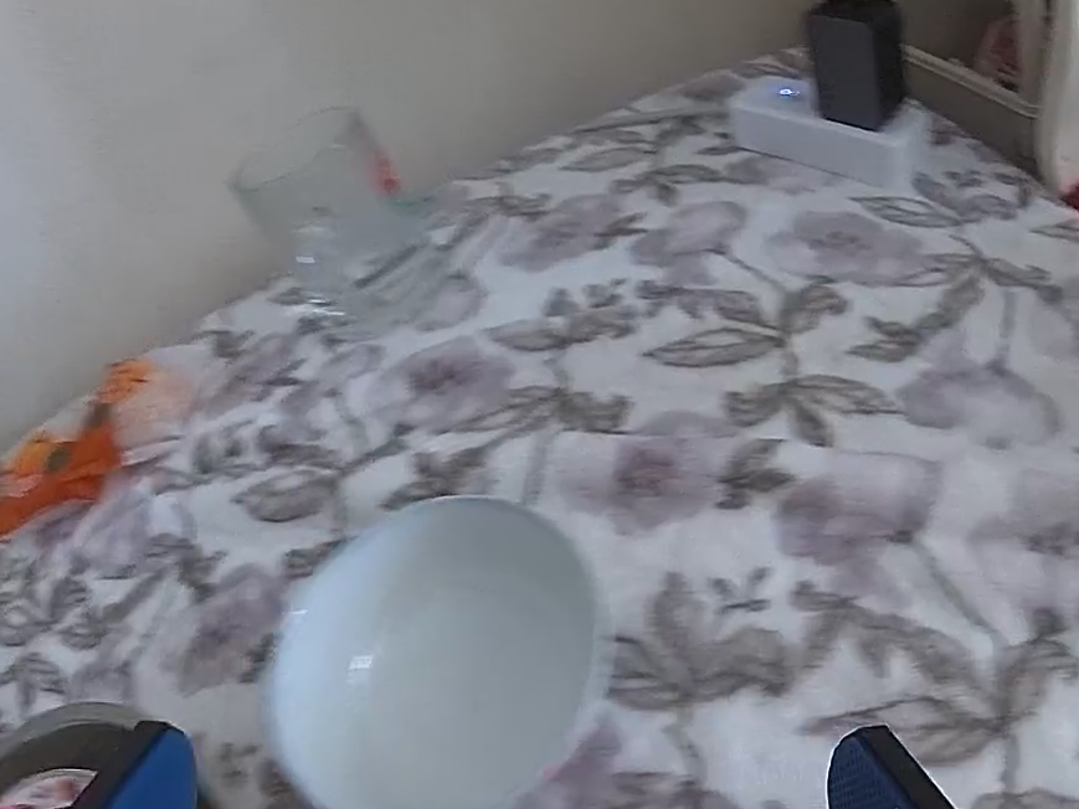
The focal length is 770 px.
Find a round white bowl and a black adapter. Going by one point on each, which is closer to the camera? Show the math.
Round white bowl: at (440, 668), depth ~ 26.0 cm
Black adapter: at (853, 29), depth ~ 28.7 cm
Comparison: 26.0 < 28.7
Closer to the camera: round white bowl
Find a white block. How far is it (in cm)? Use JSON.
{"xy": [771, 118], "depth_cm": 37.1}
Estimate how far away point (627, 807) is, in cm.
22.7
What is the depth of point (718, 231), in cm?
36.8
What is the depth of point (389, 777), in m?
0.24
